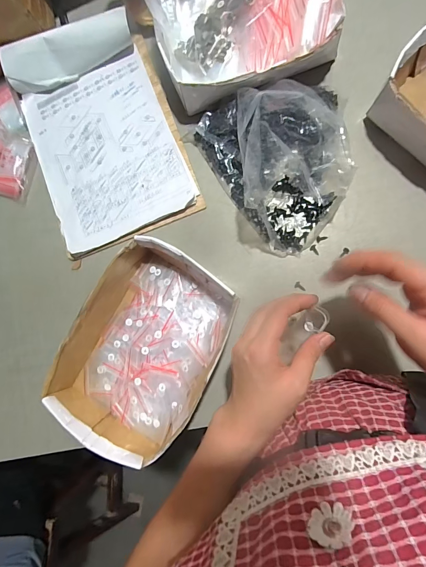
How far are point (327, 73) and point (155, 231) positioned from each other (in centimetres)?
34.4

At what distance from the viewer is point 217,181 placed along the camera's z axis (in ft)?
1.502

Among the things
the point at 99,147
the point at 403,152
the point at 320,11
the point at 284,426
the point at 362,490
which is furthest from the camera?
the point at 99,147

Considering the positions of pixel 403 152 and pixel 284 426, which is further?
pixel 403 152

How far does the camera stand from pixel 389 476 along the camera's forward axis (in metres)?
0.202

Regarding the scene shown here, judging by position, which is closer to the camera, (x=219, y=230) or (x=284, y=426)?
(x=284, y=426)

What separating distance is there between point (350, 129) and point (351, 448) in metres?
0.413

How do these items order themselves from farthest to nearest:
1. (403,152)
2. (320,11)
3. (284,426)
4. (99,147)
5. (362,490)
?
1. (99,147)
2. (403,152)
3. (320,11)
4. (284,426)
5. (362,490)

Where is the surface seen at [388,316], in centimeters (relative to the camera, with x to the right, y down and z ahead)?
(14.5, 2.7, 26.7)

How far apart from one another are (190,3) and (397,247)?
466 millimetres

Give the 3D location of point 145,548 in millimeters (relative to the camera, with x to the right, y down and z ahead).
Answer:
(-67, 261, 318)

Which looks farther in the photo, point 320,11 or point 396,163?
point 396,163

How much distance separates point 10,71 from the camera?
1.529ft

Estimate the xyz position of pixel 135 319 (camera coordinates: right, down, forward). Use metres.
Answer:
(-0.109, 0.049, 0.442)

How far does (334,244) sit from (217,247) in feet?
0.519

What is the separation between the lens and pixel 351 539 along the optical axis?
0.181 metres

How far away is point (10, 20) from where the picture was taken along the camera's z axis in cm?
43.2

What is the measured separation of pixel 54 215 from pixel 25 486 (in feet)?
1.986

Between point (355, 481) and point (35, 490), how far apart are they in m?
0.771

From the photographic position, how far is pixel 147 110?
0.474 m

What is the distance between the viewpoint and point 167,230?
0.452 metres

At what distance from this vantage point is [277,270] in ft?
1.440

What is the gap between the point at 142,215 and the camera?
46.2 cm
